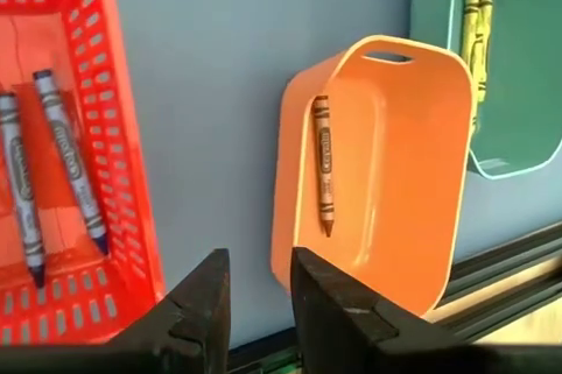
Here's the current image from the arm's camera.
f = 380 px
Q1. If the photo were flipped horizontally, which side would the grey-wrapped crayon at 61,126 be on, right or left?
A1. right

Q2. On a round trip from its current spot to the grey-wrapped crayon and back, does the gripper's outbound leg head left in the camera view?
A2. yes

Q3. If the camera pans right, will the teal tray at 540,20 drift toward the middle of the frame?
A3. yes

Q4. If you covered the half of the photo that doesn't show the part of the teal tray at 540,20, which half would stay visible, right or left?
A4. right

